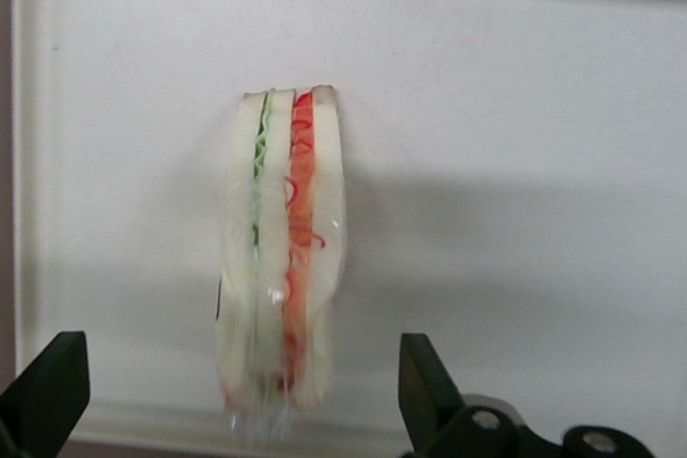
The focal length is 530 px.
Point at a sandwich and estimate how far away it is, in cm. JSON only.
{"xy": [284, 246], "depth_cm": 20.5}
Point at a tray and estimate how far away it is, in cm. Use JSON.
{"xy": [529, 177], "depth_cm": 26.4}
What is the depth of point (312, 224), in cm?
20.9
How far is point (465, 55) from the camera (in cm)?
25.6
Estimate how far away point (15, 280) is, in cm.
29.0
